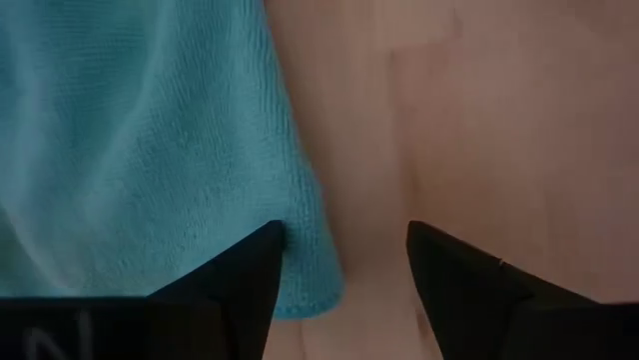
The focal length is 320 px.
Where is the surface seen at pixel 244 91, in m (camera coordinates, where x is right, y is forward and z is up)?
(-0.029, 0.119, 0.034)

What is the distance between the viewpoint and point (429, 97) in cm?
12.0

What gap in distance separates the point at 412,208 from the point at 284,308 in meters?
0.060

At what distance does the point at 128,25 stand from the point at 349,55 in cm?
9.2

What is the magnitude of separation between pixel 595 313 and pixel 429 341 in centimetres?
8.6

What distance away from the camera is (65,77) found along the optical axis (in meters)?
0.131

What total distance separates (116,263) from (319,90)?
0.361ft

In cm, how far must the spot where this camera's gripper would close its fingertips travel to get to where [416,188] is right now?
3.2

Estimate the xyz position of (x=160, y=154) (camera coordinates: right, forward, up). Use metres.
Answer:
(-0.063, 0.126, 0.011)

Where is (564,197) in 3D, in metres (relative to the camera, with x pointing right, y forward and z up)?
(0.081, 0.107, -0.005)

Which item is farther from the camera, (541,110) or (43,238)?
(43,238)

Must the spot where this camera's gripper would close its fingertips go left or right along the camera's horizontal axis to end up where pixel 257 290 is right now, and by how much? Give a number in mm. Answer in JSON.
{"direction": "left", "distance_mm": 25}

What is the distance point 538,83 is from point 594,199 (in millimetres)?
43

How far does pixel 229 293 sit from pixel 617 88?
132 mm

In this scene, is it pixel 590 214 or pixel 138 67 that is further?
pixel 138 67

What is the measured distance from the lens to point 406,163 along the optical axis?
122 mm

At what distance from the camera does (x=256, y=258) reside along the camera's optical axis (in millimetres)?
76

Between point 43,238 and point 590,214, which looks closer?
point 590,214

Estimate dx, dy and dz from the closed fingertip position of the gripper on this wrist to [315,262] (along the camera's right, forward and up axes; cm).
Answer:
(-1.3, 0.6, -0.9)

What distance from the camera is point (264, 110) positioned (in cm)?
11.7

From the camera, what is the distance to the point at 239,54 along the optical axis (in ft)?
0.390

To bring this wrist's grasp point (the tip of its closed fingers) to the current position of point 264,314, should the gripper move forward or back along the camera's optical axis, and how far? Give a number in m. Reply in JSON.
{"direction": "back", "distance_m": 0.027}

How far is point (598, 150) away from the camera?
0.105 metres

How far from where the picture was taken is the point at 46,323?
0.112 feet

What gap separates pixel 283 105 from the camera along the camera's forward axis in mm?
118
